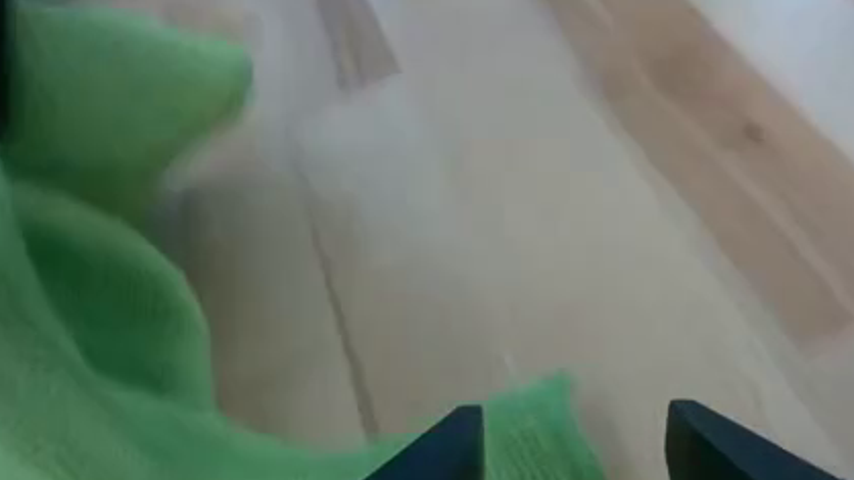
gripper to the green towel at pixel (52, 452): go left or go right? left
